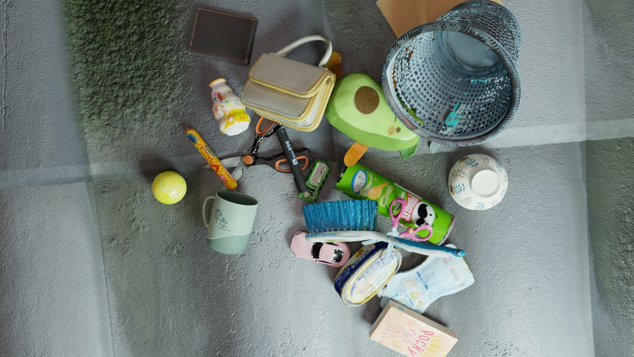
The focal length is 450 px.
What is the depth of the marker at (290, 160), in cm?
88.7
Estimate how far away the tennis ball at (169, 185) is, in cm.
89.9
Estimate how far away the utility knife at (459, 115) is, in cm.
90.0
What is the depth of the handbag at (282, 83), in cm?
85.1
